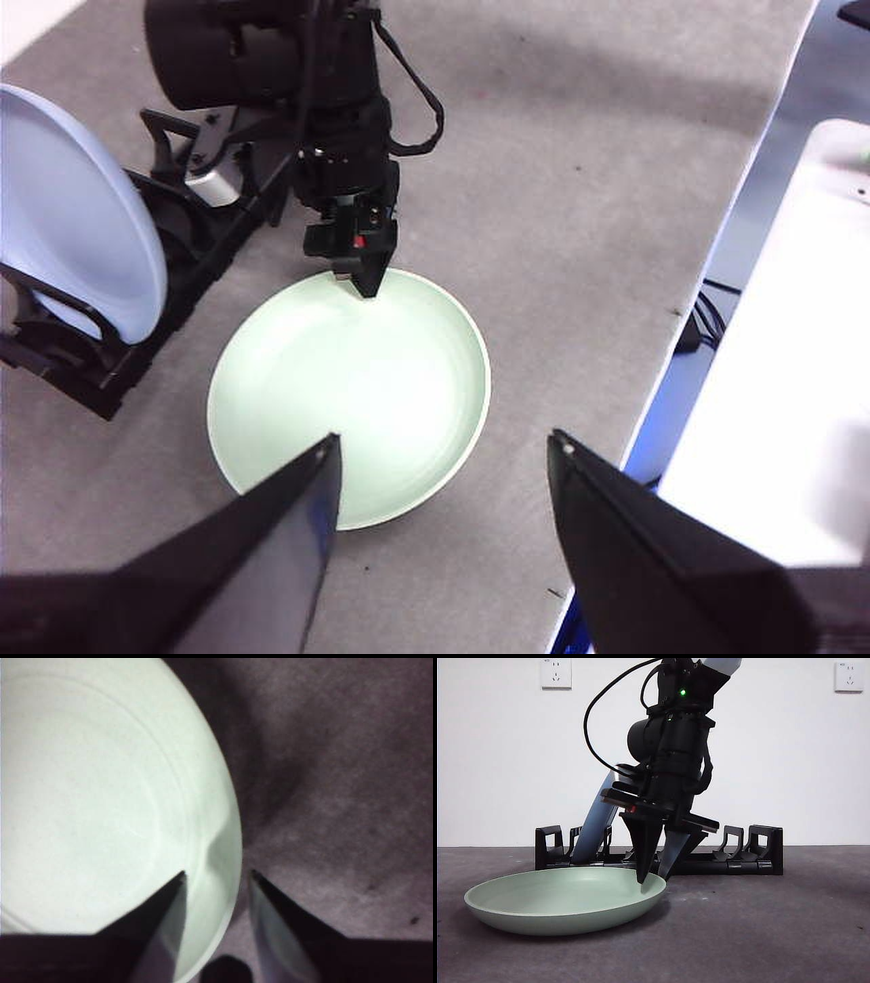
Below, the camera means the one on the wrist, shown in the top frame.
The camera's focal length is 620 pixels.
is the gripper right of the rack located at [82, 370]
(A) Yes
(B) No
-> (A) Yes
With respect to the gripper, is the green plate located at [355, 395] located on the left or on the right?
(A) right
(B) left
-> (B) left
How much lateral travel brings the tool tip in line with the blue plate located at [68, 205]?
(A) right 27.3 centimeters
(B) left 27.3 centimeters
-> (B) left 27.3 centimeters
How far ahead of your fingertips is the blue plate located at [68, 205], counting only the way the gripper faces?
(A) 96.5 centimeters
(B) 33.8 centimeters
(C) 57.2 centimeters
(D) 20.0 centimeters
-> (B) 33.8 centimeters
